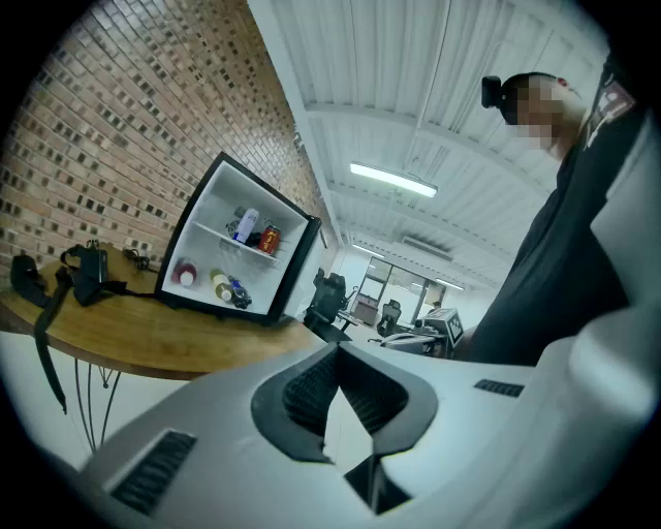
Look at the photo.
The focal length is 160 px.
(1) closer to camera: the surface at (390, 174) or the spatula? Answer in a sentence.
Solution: I'd need a view that shows the spatula, and this one doesn't.
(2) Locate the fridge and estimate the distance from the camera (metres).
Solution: (240, 253), 0.69m
